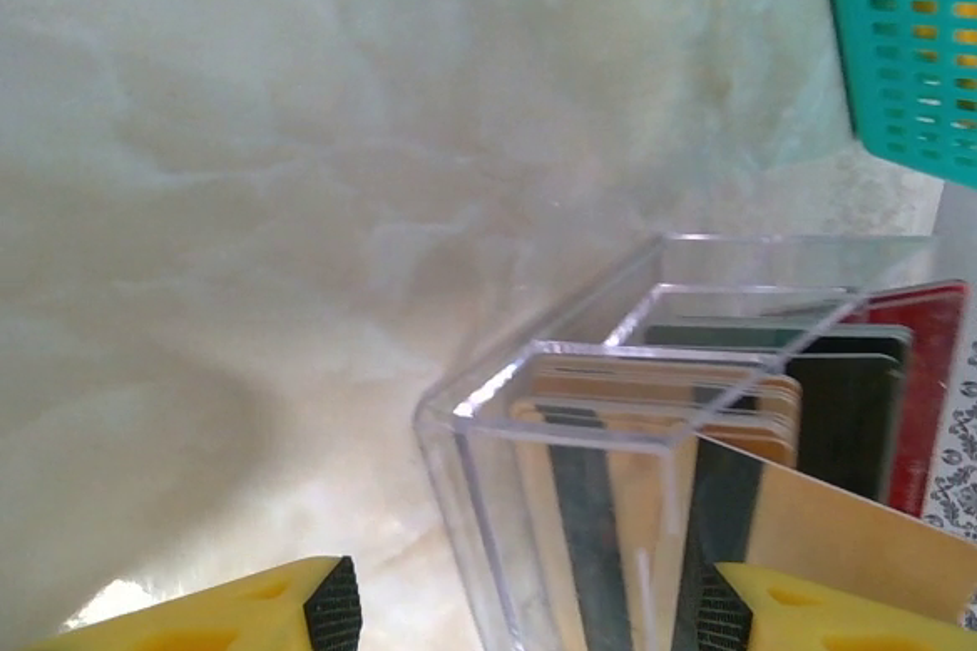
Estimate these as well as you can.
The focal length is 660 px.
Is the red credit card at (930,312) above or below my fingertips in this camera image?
Above
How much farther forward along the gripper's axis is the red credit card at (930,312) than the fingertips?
0.080 meters
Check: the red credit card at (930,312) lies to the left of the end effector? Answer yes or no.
No
